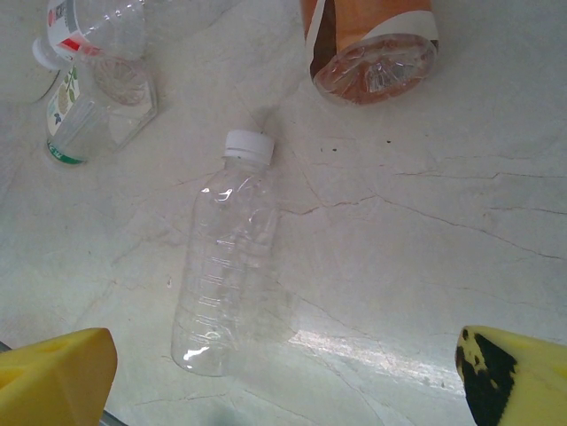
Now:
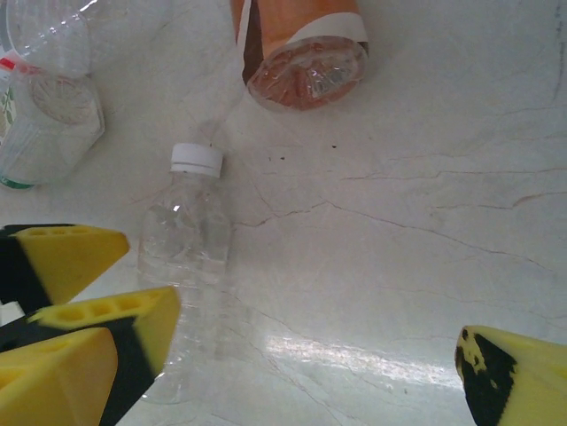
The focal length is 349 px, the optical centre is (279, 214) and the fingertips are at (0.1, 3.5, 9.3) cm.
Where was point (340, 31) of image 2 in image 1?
[414, 29]
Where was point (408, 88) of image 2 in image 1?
[472, 87]
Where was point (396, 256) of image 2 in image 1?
[444, 253]
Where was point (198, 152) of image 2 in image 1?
[253, 139]
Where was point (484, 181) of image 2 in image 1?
[543, 185]
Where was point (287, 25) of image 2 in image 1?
[362, 21]
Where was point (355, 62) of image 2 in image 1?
[424, 60]
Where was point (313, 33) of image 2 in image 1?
[389, 30]
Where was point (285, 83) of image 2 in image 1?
[351, 78]
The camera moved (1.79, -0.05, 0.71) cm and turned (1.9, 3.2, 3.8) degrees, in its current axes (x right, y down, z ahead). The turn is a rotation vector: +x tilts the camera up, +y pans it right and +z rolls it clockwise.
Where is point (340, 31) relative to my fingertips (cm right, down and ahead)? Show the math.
Match in image 1: (414, 29)
Lens distortion: small
Without the rotation = (414, 29) rotated by (-1.9, -3.2, -3.8) degrees = (378, 39)
Disparity in x = 378 - 340 = 38 px
Pixels from centre = 378 - 279 = 99 px
Depth = (focal length · move right - pixels from centre · move ahead) / disparity = (349 · 1.79 - 99 · 0.71) / 38 = (624.71 - 70.29) / 38 = 554.42 / 38 = 14.6 cm
Right of the camera = (x - centre x) · depth / focal length = (340 - 279) · 14.6 / 349 = 2.6 cm
Down from the camera = (y - centre y) · depth / focal length = (31 - 214) · 14.6 / 349 = -7.7 cm
Offset = (right, down, depth) - fingertips = (2.6, -7.7, 14.6) - (0.1, 3.5, 9.3) = (2.5, -11.2, 5.3) cm
Is that point where the fingertips would close? no
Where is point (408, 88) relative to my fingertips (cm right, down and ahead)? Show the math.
Match in image 1: (472, 87)
Lens distortion: small
Without the rotation = (472, 87) rotated by (-1.9, -3.2, -3.8) degrees = (437, 92)
Disparity in x = 437 - 408 = 29 px
Pixels from centre = 437 - 279 = 158 px
Depth = (focal length · move right - pixels from centre · move ahead) / disparity = (349 · 1.79 - 158 · 0.71) / 29 = (624.71 - 112.18) / 29 = 512.53 / 29 = 17.7 cm
Right of the camera = (x - centre x) · depth / focal length = (408 - 279) · 17.7 / 349 = 6.5 cm
Down from the camera = (y - centre y) · depth / focal length = (88 - 214) · 17.7 / 349 = -6.4 cm
Offset = (right, down, depth) - fingertips = (6.5, -6.4, 17.7) - (0.1, 3.5, 9.3) = (6.4, -9.9, 8.4) cm
Is that point where the fingertips would close? no
